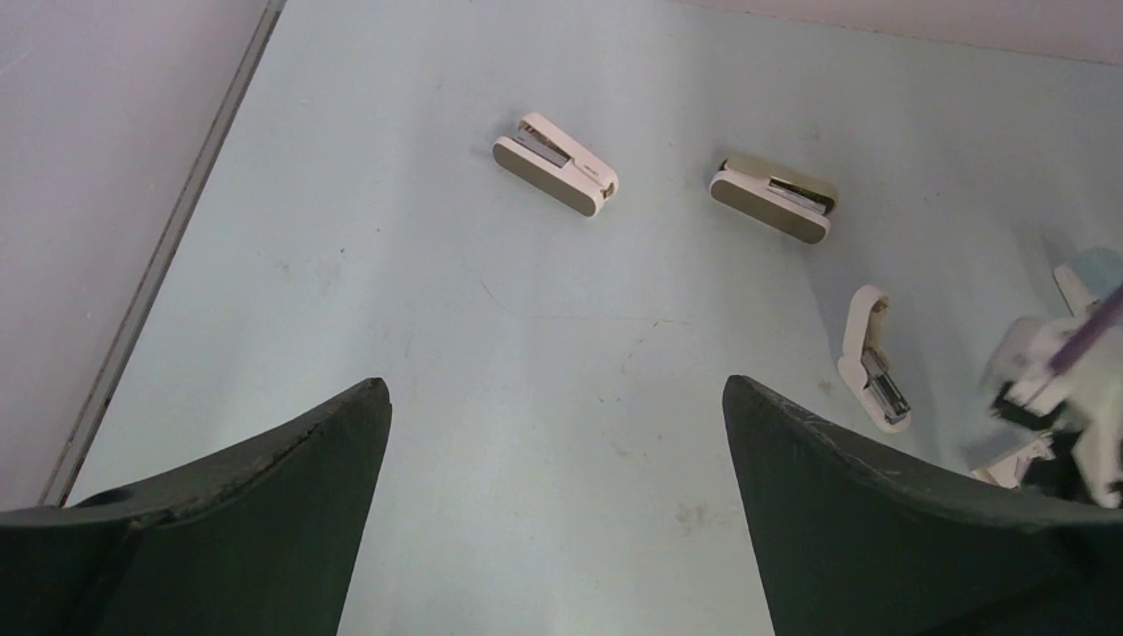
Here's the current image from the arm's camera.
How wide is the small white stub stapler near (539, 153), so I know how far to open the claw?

Best guess: 4.8 centimeters.

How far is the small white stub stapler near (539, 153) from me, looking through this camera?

The camera is 47.1 centimeters from the small white stub stapler near (539, 153).

